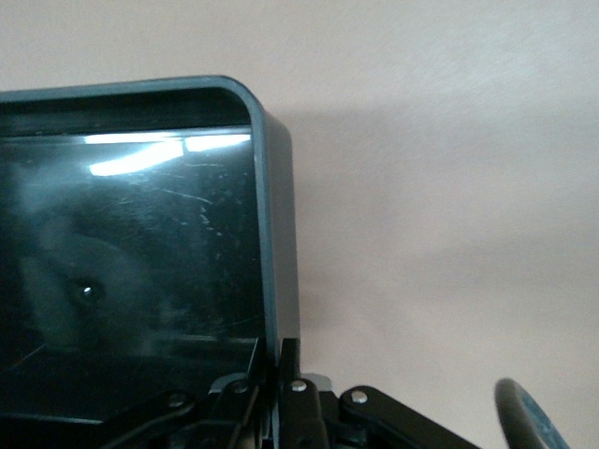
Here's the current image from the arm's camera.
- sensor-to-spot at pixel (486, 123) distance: 230 millimetres
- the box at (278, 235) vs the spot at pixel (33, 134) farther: the spot at pixel (33, 134)
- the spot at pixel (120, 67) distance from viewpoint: 230 millimetres
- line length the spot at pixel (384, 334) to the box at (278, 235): 171 millimetres
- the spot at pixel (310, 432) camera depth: 88 millimetres
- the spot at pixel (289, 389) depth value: 115 millimetres
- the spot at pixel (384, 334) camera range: 268 millimetres
